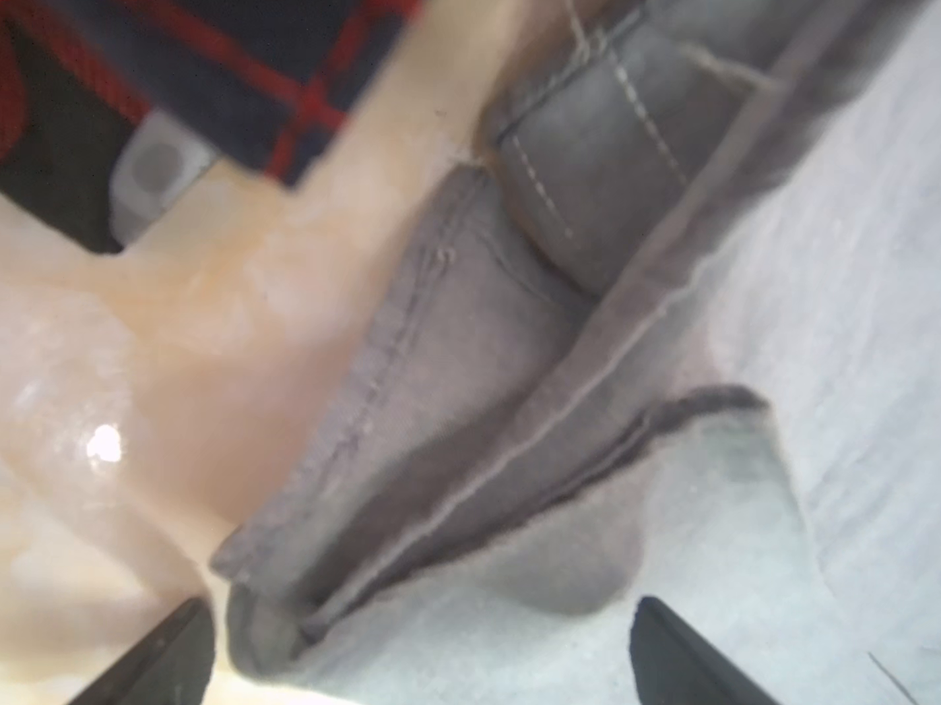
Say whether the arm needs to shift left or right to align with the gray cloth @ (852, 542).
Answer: right
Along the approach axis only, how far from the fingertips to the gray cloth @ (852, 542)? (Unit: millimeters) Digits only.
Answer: 28
